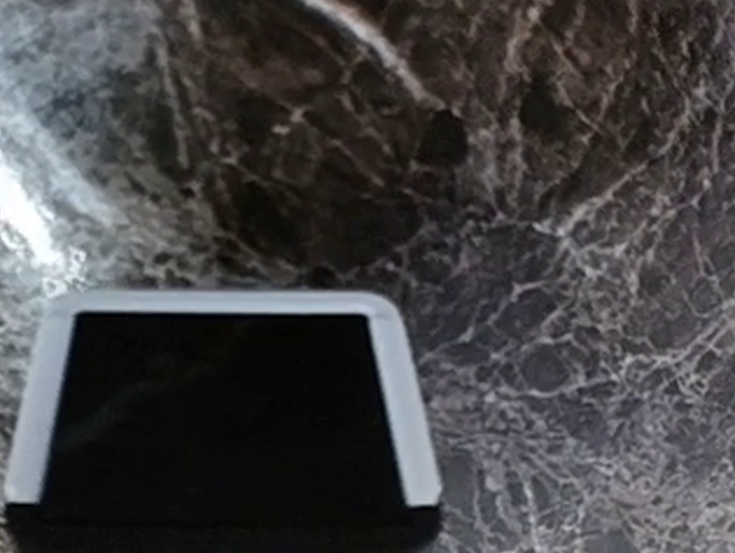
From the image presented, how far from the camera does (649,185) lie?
0.294 ft

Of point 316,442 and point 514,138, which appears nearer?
point 316,442

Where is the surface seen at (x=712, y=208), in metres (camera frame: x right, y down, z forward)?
(0.043, -0.008, 0.093)

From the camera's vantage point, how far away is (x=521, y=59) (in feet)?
0.260

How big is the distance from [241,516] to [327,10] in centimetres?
4.7

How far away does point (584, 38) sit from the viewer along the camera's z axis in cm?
7.9

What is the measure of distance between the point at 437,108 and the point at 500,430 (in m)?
0.048

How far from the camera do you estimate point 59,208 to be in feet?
0.265

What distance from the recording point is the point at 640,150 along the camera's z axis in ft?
0.286

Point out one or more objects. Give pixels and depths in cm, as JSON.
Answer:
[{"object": "remote control", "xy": [225, 430], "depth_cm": 5.5}]

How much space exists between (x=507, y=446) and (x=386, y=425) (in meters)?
0.057

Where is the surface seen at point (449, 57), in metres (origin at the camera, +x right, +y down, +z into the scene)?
(0.009, -0.022, 0.078)

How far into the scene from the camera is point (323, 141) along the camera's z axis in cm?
8.1

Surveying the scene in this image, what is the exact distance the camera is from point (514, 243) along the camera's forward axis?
91mm

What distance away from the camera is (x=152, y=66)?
0.243 feet

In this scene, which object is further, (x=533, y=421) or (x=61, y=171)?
(x=533, y=421)

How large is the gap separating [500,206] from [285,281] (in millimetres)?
25
